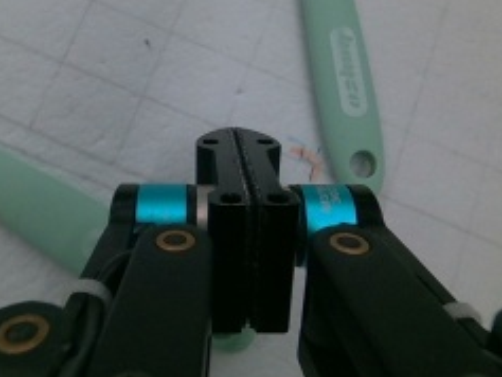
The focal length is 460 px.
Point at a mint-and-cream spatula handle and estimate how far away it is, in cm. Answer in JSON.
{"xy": [335, 49], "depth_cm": 12.3}
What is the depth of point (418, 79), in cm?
13.0
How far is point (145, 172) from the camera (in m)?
0.121
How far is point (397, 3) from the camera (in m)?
0.133
